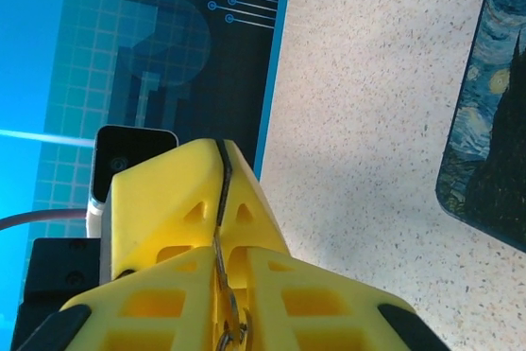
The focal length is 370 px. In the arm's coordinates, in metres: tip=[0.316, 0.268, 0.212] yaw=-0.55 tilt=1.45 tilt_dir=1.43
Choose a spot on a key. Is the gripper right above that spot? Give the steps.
Key: pixel (226, 169)
Where the gripper would land: (231, 265)
Error right in the image ~ 0.012 m
Error up in the image ~ 0.020 m
Image right, in the arm's axes = (cos(yaw), sin(yaw)) = (cos(-0.55), sin(-0.55)) = (0.853, -0.523)
Image up, in the arm's axes = (-sin(yaw), cos(yaw)) = (0.523, 0.853)
Move = error right * image right + error up * image up = 0.012 * (0.853, -0.523) + 0.020 * (0.523, 0.853) = (0.021, 0.011) m
New position = tip + move = (0.316, 0.268) + (0.021, 0.011) = (0.337, 0.279) m
Length of the move = sqrt(0.021**2 + 0.011**2) = 0.024 m
Lined up (within 0.02 m)? 0.024 >= 0.02, so no
